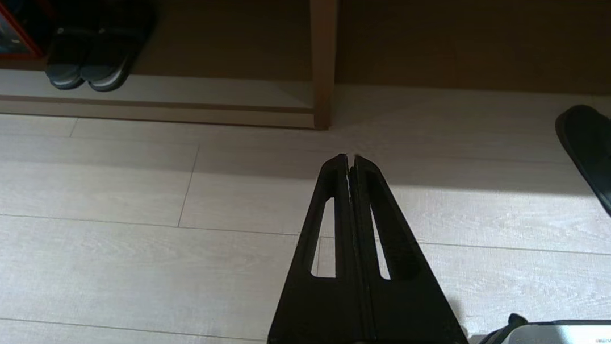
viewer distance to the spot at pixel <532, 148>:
79.2 cm
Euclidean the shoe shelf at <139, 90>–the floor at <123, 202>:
24.6 cm
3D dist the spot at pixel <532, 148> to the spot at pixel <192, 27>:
83.6 cm
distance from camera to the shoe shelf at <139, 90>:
82.6 cm
